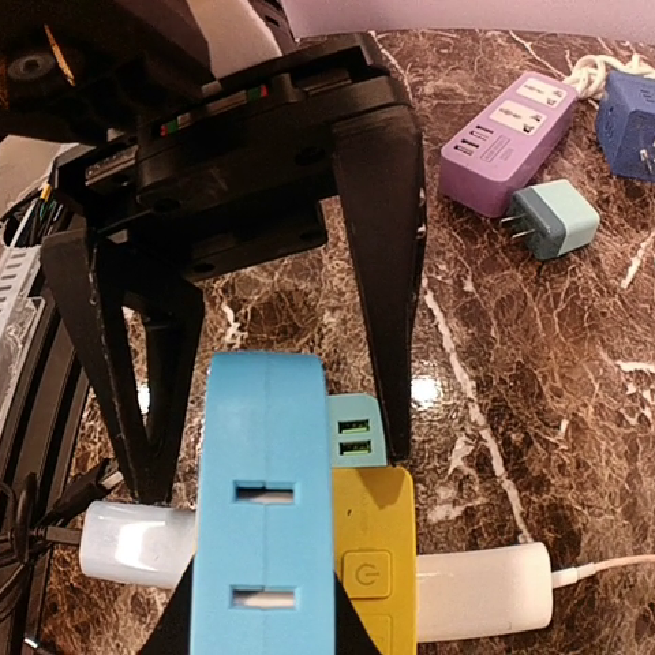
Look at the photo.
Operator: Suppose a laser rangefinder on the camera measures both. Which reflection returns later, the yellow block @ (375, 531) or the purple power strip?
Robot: the purple power strip
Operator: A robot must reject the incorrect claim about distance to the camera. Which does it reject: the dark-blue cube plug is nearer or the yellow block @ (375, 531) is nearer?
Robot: the dark-blue cube plug is nearer
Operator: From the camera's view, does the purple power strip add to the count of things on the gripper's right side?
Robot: yes
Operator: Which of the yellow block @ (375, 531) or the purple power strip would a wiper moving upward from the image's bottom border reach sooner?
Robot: the yellow block
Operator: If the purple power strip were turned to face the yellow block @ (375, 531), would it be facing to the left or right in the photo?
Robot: left
